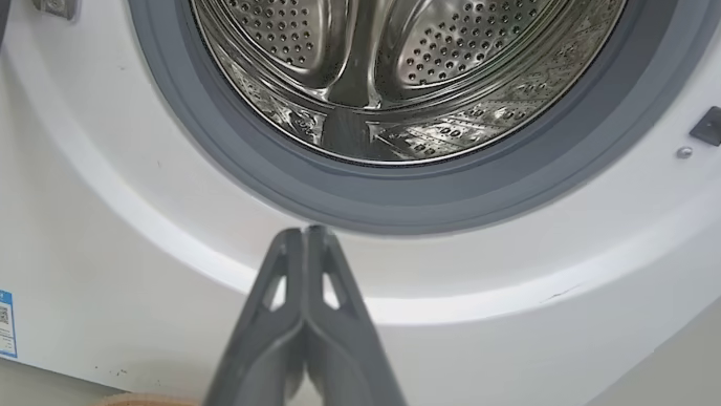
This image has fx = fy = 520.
The z-distance from the camera to pixel (563, 162) is 36.6 centimetres.
In camera coordinates, pixel (719, 209) has a depth of 36.3 centimetres.
Looking through the camera, pixel (164, 282) is about 41.2 centimetres away.
The photo places pixel (431, 388) at a depth of 49.1 centimetres.
Seen from the camera, of pixel (191, 342) and pixel (139, 62) the further one is pixel (191, 342).
